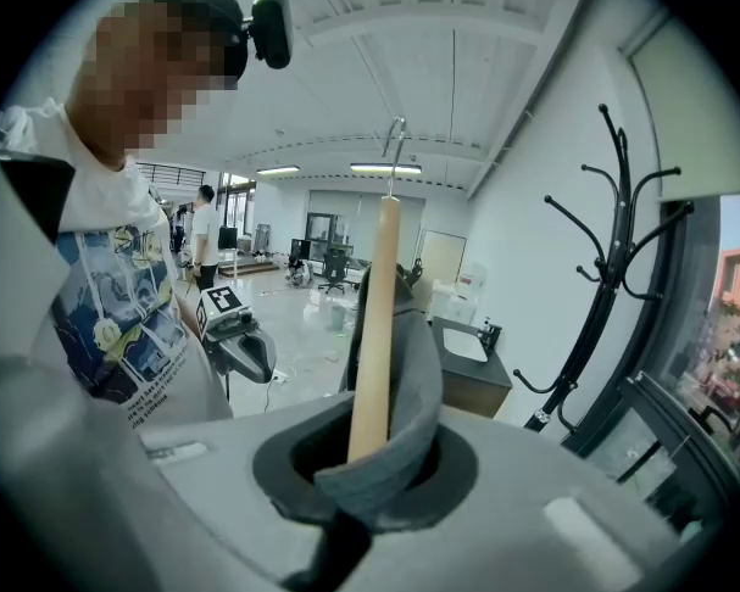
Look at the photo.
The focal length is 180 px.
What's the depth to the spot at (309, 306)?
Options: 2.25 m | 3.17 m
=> 3.17 m
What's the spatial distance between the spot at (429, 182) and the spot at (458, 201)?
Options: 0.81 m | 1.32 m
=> 0.81 m
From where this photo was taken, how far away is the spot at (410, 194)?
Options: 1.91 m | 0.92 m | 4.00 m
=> 4.00 m
